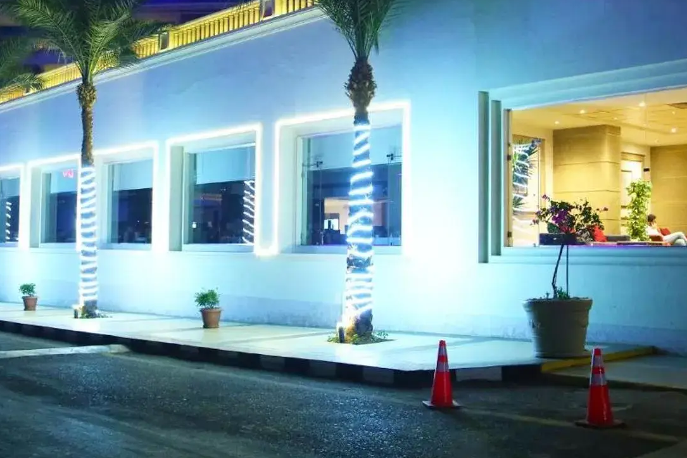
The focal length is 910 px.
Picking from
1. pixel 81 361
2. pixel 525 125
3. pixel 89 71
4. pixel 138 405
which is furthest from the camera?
pixel 89 71

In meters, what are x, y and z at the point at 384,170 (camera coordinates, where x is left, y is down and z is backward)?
(-0.82, -1.20, -18.71)

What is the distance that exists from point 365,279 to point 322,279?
2842mm

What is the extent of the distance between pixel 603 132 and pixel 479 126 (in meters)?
3.22

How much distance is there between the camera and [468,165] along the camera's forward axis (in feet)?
54.4

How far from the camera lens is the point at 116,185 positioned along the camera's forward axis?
84.3 ft

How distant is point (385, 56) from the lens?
18071mm

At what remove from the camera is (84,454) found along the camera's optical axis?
769cm

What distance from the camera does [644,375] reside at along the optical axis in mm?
12190

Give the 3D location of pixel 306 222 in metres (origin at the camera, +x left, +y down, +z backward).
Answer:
(0.83, -0.16, -20.14)

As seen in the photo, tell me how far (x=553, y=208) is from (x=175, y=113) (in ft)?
35.7

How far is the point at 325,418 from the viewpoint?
31.8 feet

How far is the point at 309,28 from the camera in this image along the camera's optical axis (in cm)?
1932

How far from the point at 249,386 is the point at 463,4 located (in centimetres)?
862

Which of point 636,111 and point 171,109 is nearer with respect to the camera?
point 636,111

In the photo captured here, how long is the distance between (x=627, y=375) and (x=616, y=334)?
3.00m

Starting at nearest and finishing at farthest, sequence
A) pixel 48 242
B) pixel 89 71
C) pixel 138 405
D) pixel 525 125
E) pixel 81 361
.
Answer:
pixel 138 405 → pixel 81 361 → pixel 525 125 → pixel 89 71 → pixel 48 242

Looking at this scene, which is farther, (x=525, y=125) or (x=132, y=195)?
(x=132, y=195)

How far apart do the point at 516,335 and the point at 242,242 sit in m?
7.74

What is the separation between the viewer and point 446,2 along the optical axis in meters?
17.1

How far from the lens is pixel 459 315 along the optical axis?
1687 centimetres

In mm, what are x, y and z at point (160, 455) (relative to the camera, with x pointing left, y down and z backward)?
(1562, 1930, -7673)
